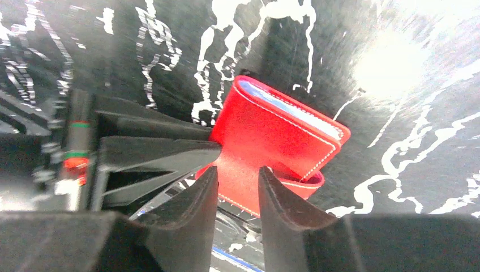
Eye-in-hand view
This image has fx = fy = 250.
the small red folding card holder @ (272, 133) distance from fingertips = 3.1 centimetres.
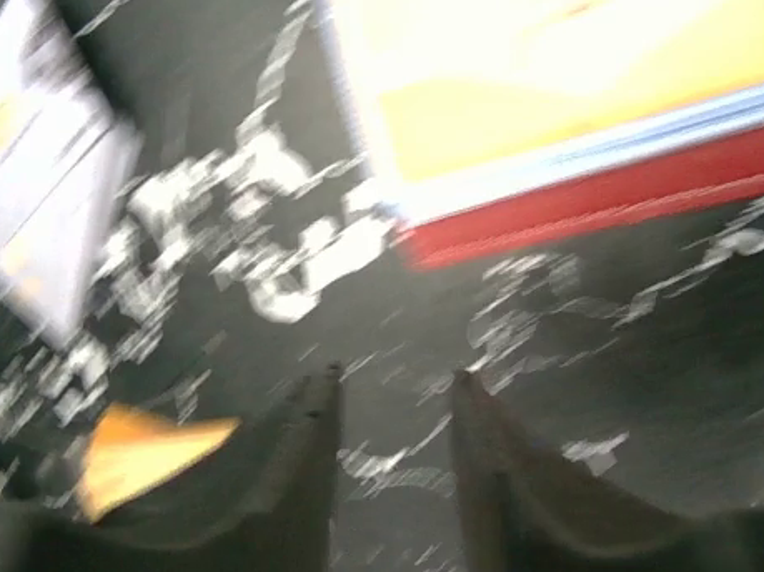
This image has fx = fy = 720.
the card holder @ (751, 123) distance from fingertips = 8.5 centimetres.
